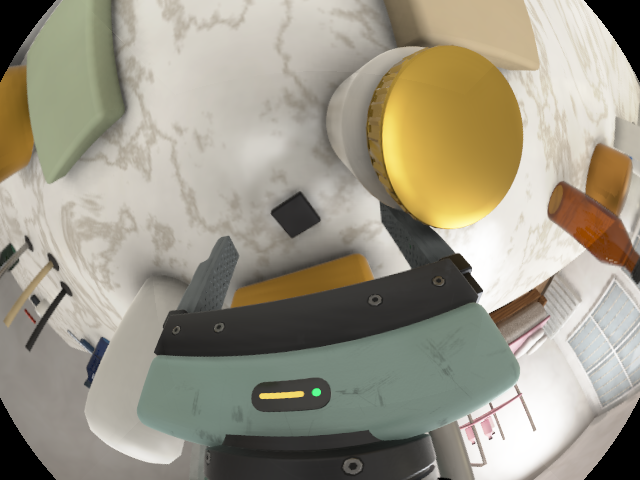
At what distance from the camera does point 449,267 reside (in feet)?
0.199

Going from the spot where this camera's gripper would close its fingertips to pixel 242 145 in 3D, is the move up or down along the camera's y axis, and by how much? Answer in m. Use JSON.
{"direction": "up", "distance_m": 0.070}

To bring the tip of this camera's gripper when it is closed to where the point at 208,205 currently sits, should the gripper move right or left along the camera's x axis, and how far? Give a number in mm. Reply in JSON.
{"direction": "left", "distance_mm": 95}

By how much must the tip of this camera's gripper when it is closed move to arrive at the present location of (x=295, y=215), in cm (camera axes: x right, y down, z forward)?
(-1.1, -1.3, 3.8)

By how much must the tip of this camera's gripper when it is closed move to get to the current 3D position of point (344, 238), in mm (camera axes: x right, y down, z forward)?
(36, 7, 65)

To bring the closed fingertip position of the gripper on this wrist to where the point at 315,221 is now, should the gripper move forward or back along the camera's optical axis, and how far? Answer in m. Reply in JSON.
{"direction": "forward", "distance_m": 0.043}

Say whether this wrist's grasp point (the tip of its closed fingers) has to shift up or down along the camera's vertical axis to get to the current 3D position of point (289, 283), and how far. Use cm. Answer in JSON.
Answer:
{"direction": "down", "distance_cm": 5.3}

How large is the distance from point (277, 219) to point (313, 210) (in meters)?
0.033

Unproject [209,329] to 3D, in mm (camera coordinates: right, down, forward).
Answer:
(-37, 30, 61)

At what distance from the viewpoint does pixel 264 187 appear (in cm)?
18.1

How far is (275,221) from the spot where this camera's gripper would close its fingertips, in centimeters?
5.8

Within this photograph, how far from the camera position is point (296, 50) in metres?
0.120

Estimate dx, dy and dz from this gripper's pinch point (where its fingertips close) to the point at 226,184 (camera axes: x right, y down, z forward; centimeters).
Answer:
(-7.3, -4.1, 2.4)

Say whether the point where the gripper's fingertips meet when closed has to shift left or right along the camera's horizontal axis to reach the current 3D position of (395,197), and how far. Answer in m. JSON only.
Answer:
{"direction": "right", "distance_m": 0.041}

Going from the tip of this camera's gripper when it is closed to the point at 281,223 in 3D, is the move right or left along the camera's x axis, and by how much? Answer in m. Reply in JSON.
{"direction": "left", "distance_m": 0.024}

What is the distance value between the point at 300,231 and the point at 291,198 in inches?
1.31

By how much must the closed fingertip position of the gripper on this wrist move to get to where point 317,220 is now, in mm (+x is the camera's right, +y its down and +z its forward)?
(9, -9, 42)

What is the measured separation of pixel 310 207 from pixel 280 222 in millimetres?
31

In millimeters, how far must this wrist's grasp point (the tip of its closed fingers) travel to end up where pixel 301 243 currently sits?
66

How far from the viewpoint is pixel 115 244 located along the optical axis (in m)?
0.194
